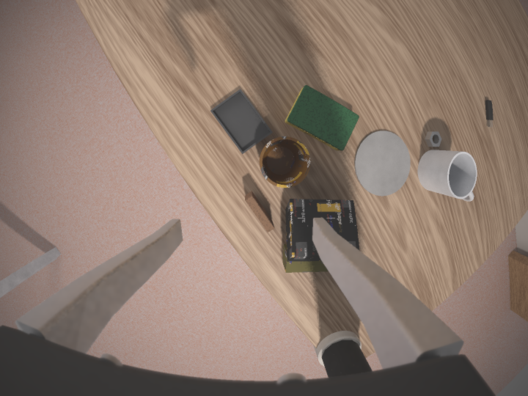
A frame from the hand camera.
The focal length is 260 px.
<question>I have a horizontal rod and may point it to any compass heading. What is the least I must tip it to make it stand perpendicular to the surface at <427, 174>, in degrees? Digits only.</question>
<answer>0</answer>
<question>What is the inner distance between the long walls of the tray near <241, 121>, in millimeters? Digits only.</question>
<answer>47</answer>
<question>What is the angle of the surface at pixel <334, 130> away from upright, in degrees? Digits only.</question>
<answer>90</answer>
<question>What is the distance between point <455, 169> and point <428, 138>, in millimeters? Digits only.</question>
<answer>75</answer>
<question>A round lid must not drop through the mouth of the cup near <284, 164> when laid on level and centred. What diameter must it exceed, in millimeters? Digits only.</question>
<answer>58</answer>
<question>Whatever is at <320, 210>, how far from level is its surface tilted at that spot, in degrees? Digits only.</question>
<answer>34</answer>
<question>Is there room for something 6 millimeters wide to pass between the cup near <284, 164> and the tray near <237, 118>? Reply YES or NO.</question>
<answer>YES</answer>
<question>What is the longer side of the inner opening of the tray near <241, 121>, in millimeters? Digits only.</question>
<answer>72</answer>
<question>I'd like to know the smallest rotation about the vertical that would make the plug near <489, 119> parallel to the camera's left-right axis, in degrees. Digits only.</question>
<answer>87</answer>
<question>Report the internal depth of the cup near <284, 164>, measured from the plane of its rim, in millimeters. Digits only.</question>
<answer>46</answer>
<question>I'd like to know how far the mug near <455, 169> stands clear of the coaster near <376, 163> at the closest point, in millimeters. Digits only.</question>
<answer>20</answer>
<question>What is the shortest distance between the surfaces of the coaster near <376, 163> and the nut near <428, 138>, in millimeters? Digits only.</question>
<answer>45</answer>
